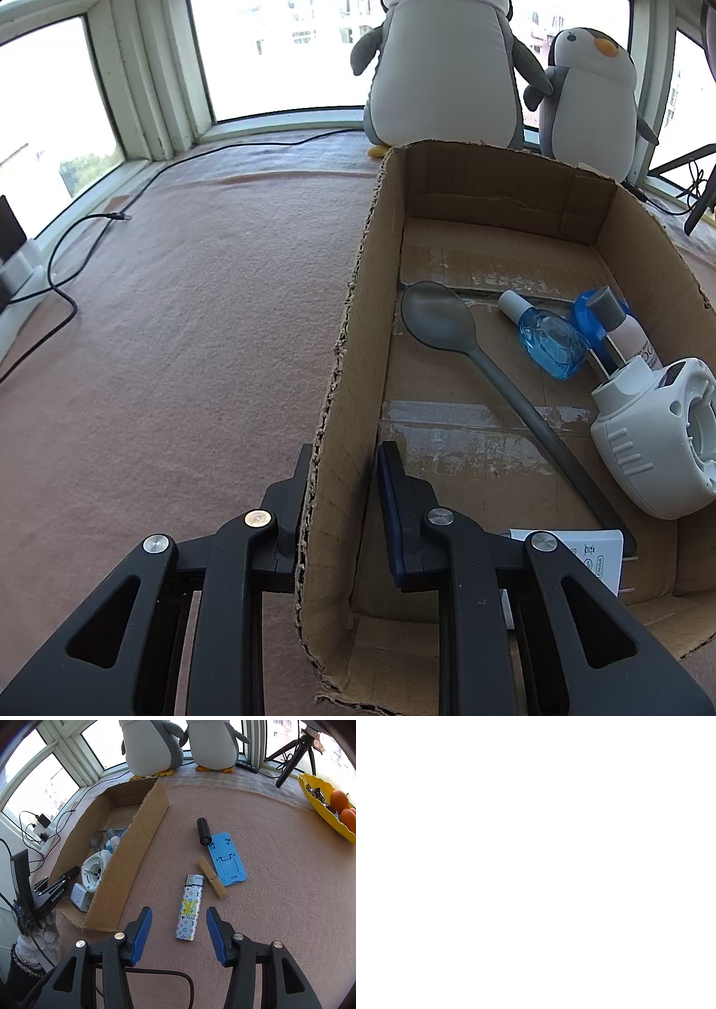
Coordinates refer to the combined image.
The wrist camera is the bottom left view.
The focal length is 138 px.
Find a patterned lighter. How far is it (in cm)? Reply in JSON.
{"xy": [189, 909], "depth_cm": 15.8}
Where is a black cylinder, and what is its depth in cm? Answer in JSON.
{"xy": [203, 831], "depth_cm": 17.7}
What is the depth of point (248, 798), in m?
0.215
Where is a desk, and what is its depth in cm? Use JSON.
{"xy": [278, 876], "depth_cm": 15.3}
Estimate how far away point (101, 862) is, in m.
0.155
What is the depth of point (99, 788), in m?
0.420
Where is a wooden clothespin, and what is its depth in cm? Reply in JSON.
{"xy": [212, 878], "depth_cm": 16.3}
